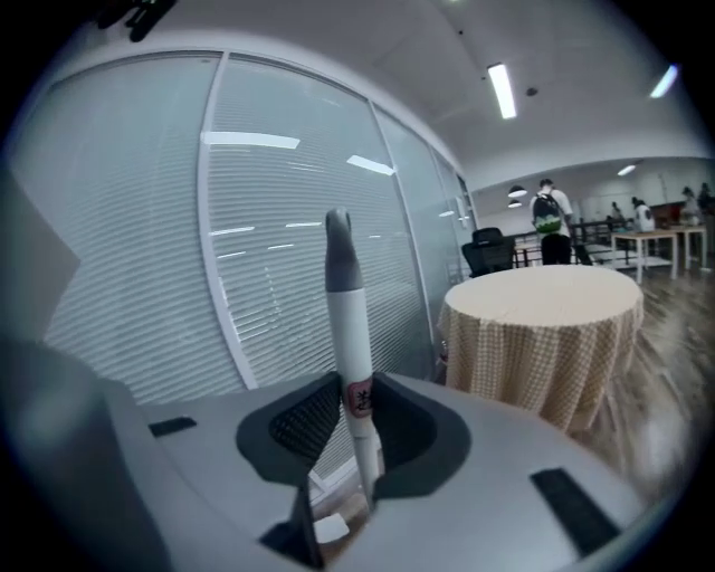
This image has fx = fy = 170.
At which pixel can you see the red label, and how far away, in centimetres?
359,397, 10 cm
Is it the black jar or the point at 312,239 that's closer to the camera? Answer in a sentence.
This photo doesn't show any black jar.
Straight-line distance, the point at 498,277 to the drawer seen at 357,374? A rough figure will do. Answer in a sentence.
No drawer in view, so I can't say.
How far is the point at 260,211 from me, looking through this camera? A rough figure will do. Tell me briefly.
About 50 cm.
